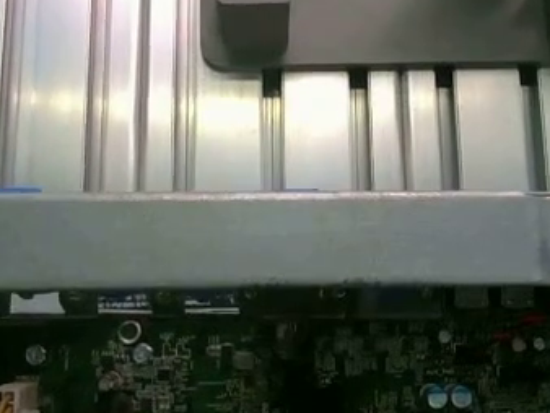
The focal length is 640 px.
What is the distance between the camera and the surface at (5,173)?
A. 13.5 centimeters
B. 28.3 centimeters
B.
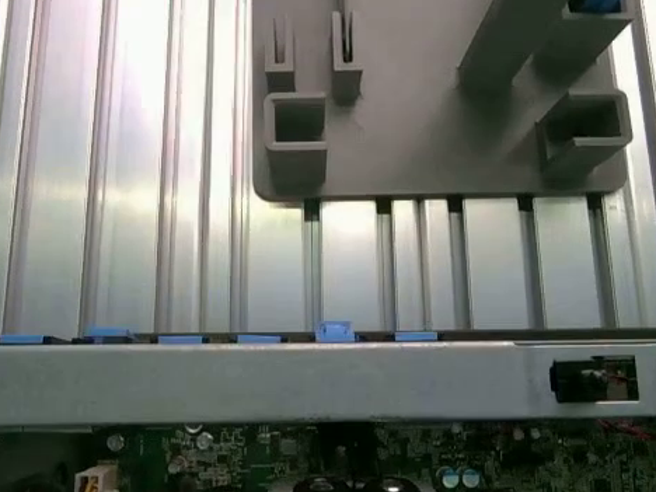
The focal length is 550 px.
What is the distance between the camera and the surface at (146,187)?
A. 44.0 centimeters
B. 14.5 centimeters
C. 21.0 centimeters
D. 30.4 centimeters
D.
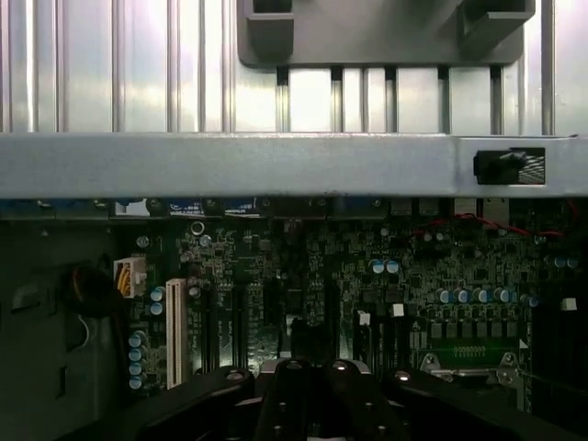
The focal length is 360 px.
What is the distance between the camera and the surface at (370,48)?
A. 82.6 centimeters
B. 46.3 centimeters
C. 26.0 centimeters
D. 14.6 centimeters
C.
